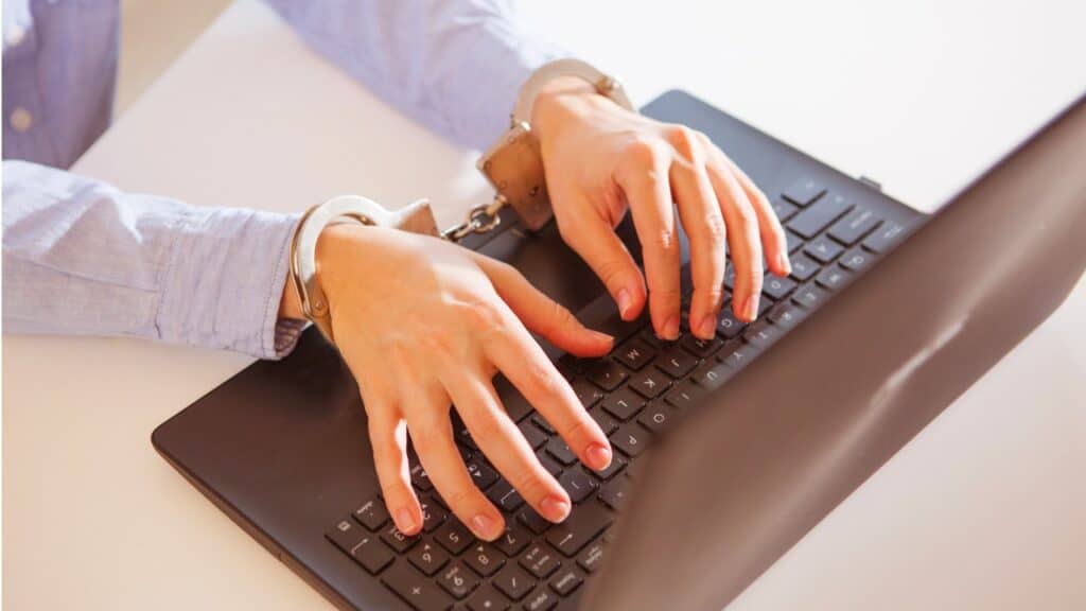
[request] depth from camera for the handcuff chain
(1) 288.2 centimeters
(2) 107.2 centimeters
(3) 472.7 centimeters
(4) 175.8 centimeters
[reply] 2
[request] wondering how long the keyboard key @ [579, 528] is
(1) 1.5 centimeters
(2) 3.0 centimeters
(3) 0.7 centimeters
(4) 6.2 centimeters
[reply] 2
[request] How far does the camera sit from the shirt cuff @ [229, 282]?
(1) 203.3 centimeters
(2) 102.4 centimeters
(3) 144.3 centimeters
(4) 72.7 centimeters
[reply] 2
